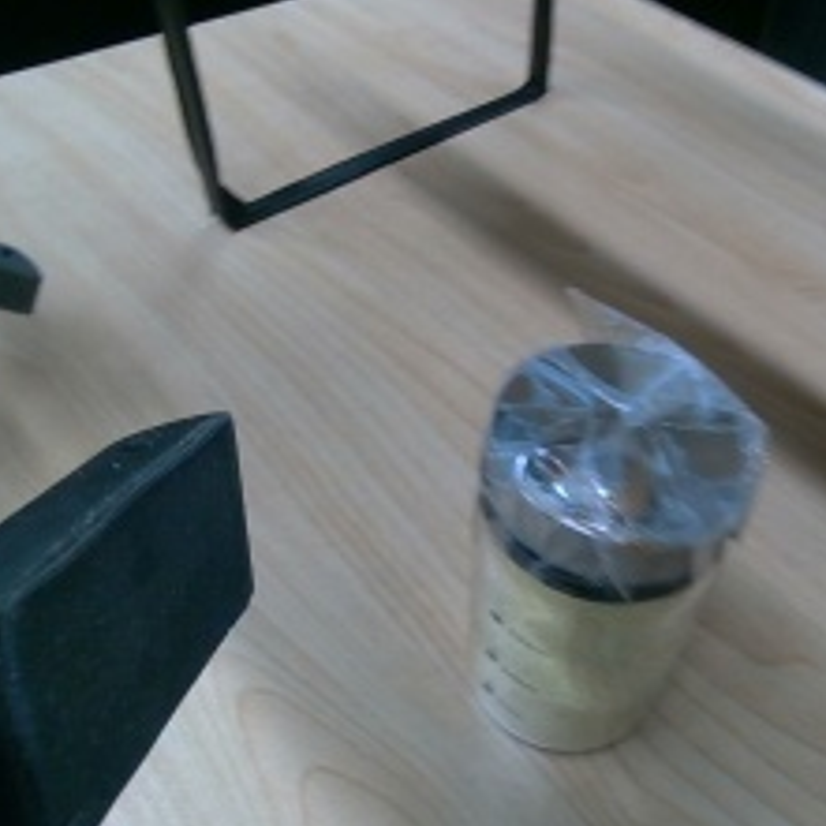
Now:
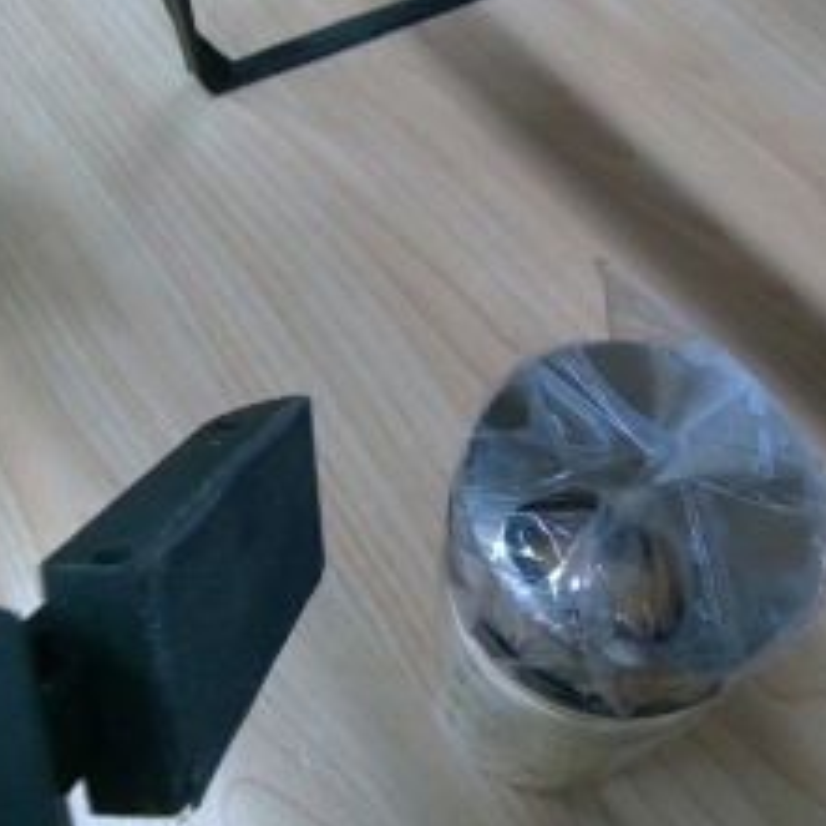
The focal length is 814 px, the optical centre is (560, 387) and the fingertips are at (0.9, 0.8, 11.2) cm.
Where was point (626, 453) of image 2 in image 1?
[604, 410]
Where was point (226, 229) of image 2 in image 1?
[254, 335]
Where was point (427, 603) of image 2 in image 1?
[457, 612]
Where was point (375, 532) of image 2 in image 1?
[405, 561]
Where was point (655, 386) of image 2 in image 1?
[621, 369]
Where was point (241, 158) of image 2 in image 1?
[261, 278]
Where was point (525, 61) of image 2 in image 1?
[490, 183]
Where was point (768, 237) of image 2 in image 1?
[709, 303]
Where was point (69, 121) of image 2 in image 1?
[114, 261]
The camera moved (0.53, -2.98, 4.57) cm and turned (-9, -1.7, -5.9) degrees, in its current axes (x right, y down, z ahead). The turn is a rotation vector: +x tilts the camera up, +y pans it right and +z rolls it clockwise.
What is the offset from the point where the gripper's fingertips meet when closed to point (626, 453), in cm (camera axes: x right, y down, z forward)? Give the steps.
In image 1: (604, 410)
Lens distortion: small
Without the rotation = (604, 410) rotated by (9, 1.7, 5.9) degrees = (633, 287)
Disparity in y = 287 - 453 = -166 px
Pixels from centre = 287 - 387 = -100 px
Depth = (focal length * move down - pixels from centre * move ahead) / disparity = (814 * (-2.98) - (-100) * 4.57) / (-166) = (-2425.72 - (-457)) / (-166) = -1968.72 / (-166) = 11.9 cm
Right of the camera = (x - centre x) * depth / focal length = (626 - 560) * 11.9 / 814 = 1.0 cm
Down from the camera = (y - centre y) * depth / focal length = (453 - 387) * 11.9 / 814 = 1.0 cm
From the fingertips = (right, down, depth) - fingertips = (1.0, 1.0, 11.9) - (0.9, 0.8, 11.2) = (0.1, 0.2, 0.7) cm
Would closing now pinch that exact spot? maybe
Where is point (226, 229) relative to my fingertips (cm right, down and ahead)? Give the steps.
In image 1: (254, 335)
Lens distortion: small
Without the rotation = (254, 335) rotated by (9, 1.7, 5.9) degrees = (288, 175)
Disparity in x = 288 - 226 = 62 px
Pixels from centre = 288 - 560 = -272 px
Depth = (focal length * move right - pixels from centre * move ahead) / disparity = (814 * 0.53 - (-272) * 4.57) / 62 = (431.42 - (-1243.04)) / 62 = 1674.46 / 62 = 27.0 cm
Right of the camera = (x - centre x) * depth / focal length = (226 - 560) * 27.0 / 814 = -11.1 cm
Down from the camera = (y - centre y) * depth / focal length = (229 - 387) * 27.0 / 814 = -5.2 cm
From the fingertips = (right, down, depth) - fingertips = (-11.1, -5.2, 27.0) - (0.9, 0.8, 11.2) = (-12.0, -6.0, 15.8) cm
Would closing now pinch that exact spot? no
